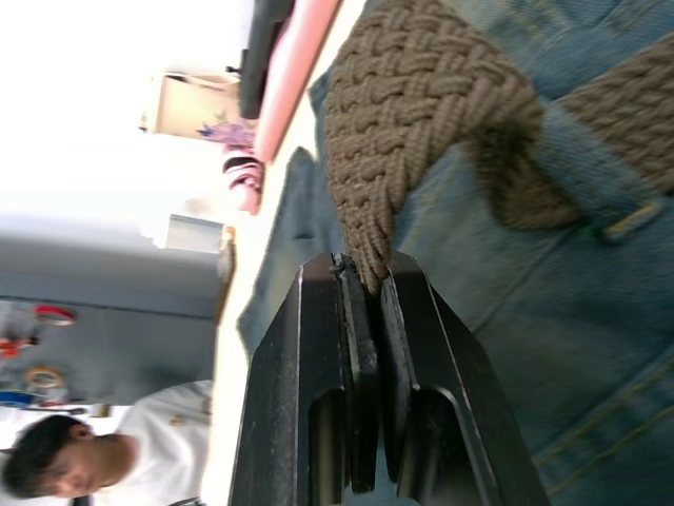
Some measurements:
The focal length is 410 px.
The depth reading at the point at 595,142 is 98 mm.
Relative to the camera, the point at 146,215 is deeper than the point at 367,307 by 791 mm.
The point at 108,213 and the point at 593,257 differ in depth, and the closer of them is the point at 593,257.
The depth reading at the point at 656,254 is 91 mm.
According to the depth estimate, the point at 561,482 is 104 mm from the camera.
